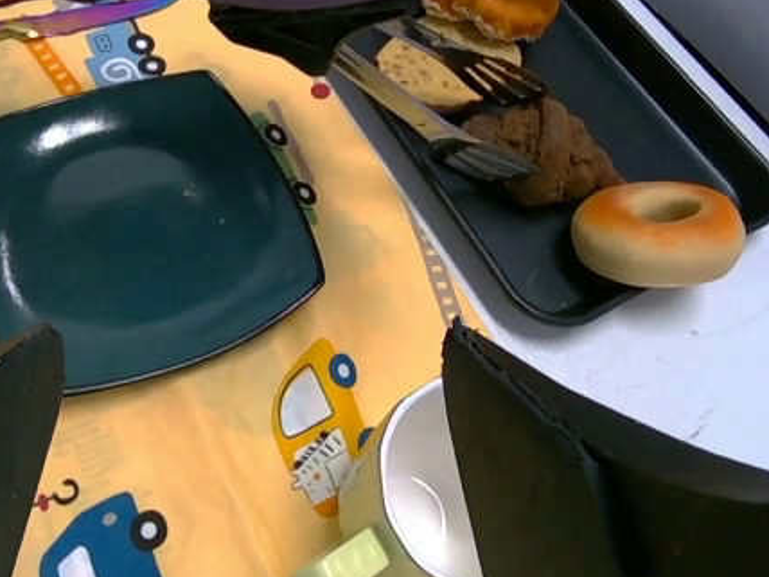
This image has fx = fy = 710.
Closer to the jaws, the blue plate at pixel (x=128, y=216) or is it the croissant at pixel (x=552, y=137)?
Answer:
the blue plate
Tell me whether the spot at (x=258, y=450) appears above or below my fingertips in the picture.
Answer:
below
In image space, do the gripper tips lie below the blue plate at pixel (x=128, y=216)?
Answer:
yes
